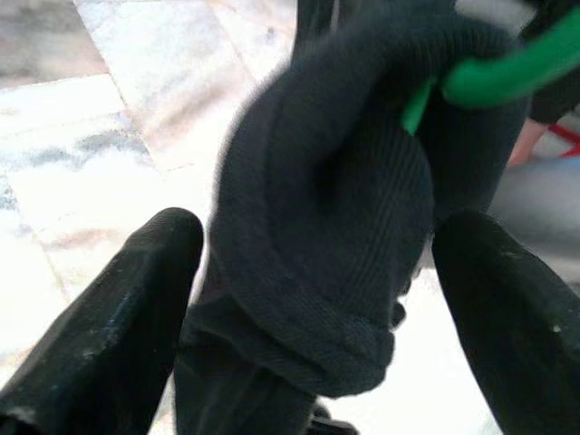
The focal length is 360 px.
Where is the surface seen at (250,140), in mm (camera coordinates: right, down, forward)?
(-8, -17, 76)

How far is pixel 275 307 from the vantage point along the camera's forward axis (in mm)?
73

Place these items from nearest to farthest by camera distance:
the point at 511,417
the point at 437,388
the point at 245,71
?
the point at 511,417
the point at 437,388
the point at 245,71

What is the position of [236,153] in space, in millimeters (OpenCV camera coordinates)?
(-11, -14, 75)

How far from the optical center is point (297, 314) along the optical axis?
7.2 centimetres

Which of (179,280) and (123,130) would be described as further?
(123,130)

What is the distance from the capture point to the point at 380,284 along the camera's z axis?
87 mm

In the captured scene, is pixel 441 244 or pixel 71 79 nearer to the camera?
pixel 441 244

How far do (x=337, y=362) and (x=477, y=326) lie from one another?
31mm

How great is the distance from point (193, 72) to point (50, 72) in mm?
322

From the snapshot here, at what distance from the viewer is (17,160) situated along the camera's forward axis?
75.5cm

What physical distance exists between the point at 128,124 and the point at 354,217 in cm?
86.3

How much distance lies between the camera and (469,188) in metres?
0.091

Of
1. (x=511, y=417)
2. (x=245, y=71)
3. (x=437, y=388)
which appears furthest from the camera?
(x=245, y=71)

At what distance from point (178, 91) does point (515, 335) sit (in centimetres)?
93.1

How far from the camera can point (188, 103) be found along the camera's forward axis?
87.4 centimetres

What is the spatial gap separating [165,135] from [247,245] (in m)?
0.836

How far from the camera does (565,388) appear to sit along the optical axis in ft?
0.193

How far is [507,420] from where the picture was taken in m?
0.068

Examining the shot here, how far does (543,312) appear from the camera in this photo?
6.0cm

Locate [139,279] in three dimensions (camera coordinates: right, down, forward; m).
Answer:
(-0.027, 0.011, 0.065)

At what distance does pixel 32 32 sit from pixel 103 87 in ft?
0.735

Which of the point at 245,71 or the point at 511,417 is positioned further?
the point at 245,71
